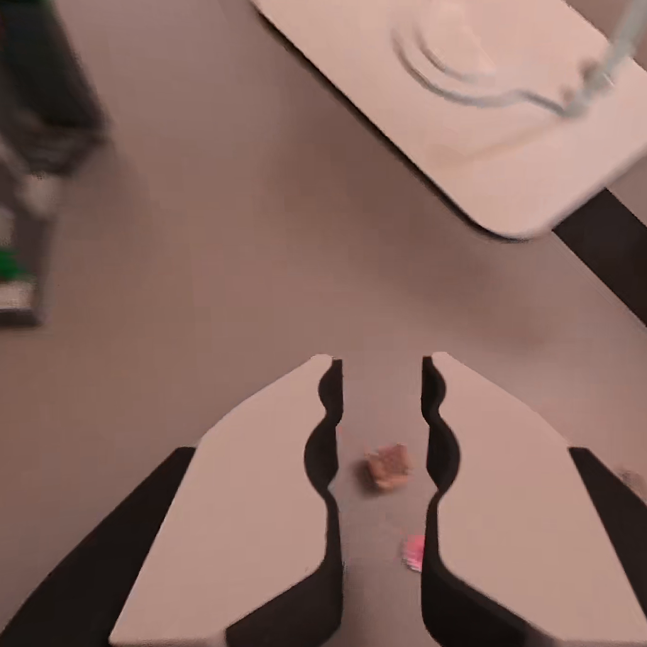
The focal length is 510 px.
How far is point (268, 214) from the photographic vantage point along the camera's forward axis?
0.269 metres

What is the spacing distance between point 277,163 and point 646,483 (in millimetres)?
241

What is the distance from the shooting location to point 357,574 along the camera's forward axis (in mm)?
192

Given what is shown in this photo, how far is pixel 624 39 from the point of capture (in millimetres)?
254

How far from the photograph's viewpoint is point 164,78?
1.003ft

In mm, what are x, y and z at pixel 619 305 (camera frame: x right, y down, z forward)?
(153, -8, 249)

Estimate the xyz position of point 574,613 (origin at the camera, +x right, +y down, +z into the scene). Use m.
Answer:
(0.033, 0.038, 0.058)

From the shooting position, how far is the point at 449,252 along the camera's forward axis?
261mm

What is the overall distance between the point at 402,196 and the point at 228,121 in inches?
3.96

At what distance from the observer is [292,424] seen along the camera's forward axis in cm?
10.0

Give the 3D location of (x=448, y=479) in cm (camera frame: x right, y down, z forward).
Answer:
(2.5, 3.1, 9.4)

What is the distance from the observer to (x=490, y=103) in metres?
0.300

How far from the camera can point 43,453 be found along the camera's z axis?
0.214m

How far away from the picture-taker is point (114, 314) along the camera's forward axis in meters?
0.243
